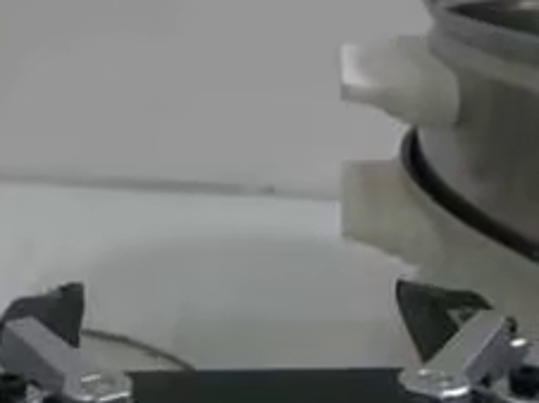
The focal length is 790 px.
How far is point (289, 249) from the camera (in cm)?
61.1
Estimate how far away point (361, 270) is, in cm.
57.8
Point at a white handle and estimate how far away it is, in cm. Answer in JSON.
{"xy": [394, 75], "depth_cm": 31.5}
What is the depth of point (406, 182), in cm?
33.3
